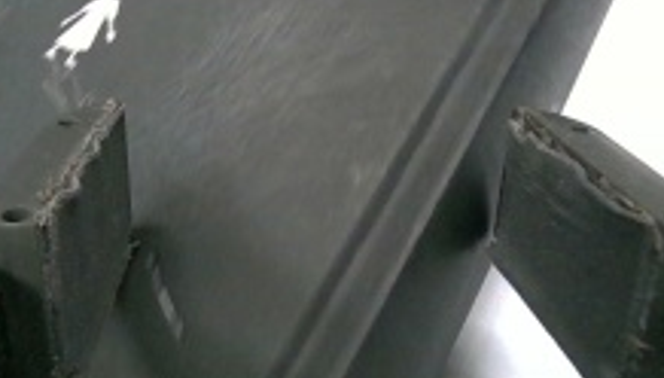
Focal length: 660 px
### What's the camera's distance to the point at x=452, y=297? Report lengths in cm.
9.8

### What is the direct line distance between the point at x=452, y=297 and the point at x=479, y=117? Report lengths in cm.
2.6

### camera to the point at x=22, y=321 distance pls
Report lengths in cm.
6.5

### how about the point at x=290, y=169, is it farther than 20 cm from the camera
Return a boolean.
False

